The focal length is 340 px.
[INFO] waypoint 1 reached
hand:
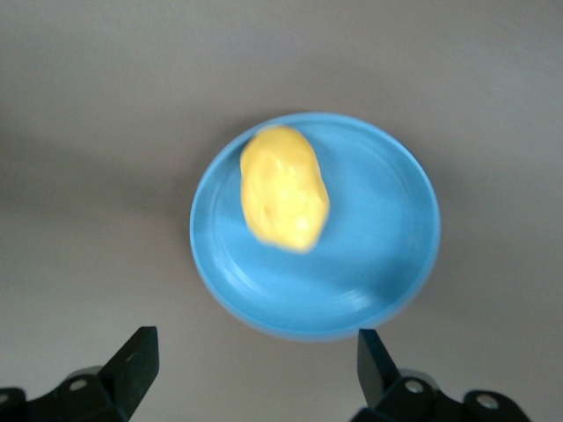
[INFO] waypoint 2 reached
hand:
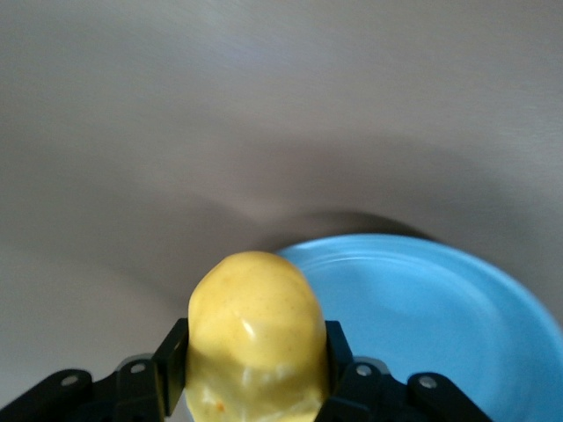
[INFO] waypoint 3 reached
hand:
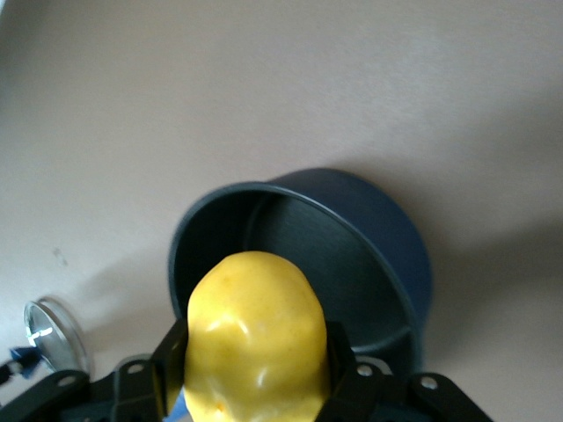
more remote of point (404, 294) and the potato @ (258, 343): Point (404, 294)
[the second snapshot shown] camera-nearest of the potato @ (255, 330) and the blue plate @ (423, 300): The potato
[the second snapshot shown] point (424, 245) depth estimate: 158 mm
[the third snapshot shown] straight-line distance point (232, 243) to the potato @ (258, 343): 173 mm
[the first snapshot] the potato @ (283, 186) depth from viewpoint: 222 mm
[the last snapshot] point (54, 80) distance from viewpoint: 404 mm
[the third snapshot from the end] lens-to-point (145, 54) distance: 245 mm
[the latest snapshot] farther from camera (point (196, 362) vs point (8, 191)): Point (8, 191)
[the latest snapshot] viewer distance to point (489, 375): 222 mm
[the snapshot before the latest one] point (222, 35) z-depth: 156 mm
